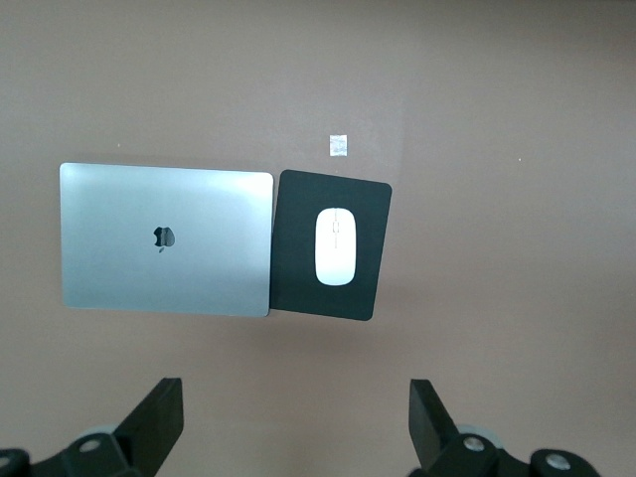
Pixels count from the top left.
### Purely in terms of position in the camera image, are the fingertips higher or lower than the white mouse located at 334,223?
Lower

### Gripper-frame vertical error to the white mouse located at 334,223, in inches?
Up 2.2 in

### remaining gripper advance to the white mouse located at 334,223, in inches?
Approximately 15.9 in

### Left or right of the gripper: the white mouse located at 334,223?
Right

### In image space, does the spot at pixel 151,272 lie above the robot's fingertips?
Yes

